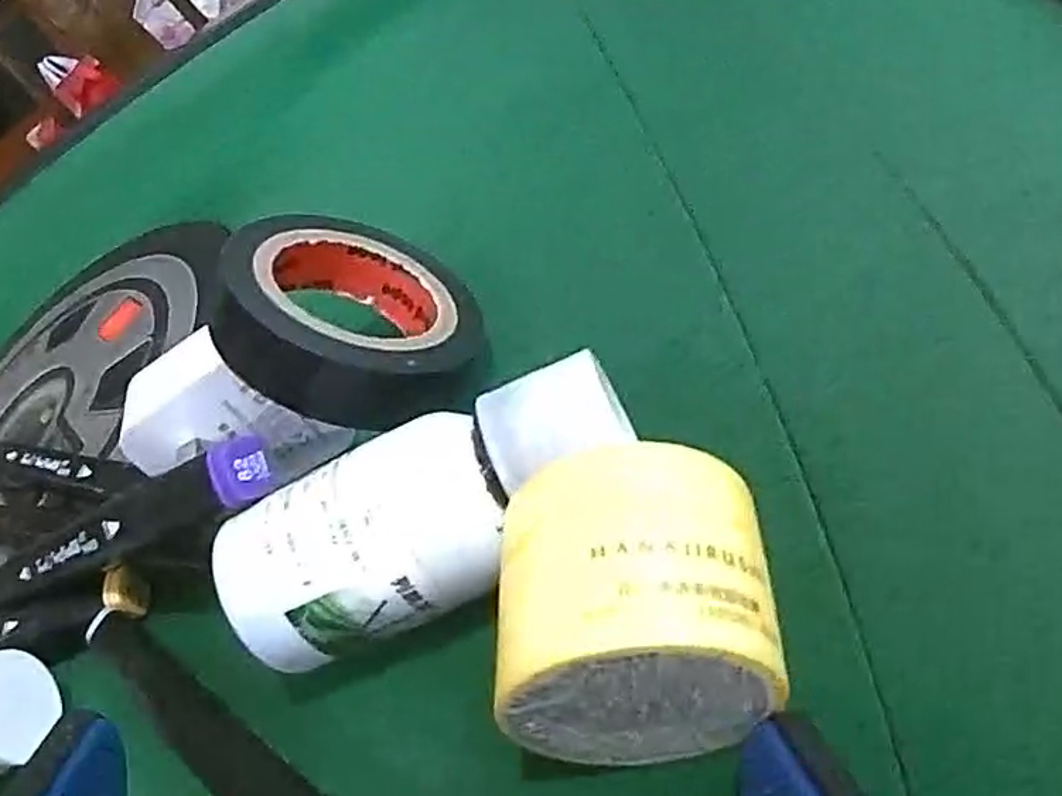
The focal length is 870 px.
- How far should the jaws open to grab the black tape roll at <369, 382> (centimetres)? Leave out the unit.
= 5.8
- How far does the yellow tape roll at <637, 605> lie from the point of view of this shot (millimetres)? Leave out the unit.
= 103
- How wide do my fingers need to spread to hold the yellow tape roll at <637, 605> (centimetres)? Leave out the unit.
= 3.7
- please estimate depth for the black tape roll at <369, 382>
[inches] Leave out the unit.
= 6.8
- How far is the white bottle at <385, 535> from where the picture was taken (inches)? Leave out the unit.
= 5.7
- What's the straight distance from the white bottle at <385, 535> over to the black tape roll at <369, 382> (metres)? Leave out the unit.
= 0.039
